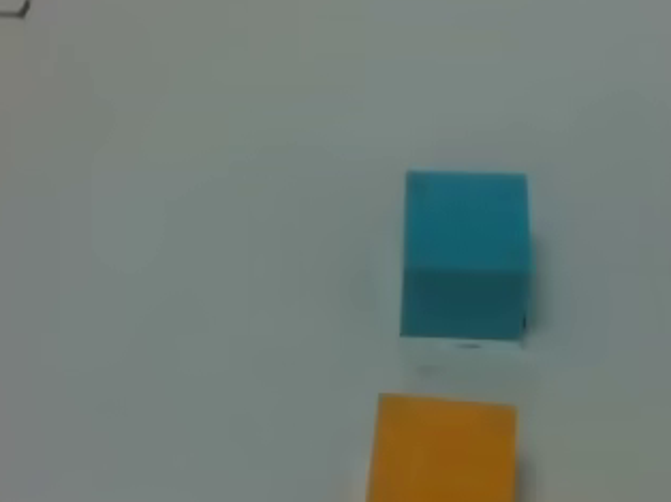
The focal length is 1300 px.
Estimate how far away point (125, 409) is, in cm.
41.1
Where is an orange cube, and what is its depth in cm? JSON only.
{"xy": [445, 475], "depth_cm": 36.2}
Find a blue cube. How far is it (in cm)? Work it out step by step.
Location: (466, 244)
Endpoints: (464, 339), (471, 174)
Size in the image = sqrt((471 - 464)^2 + (339 - 174)^2) = 165 px
Real size ≈ 5.4 cm
Depth = focal length * real size / size in the image = 1300 * 5.4 / 165 = 42.5 cm
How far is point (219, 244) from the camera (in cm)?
45.3
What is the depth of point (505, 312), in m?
0.420
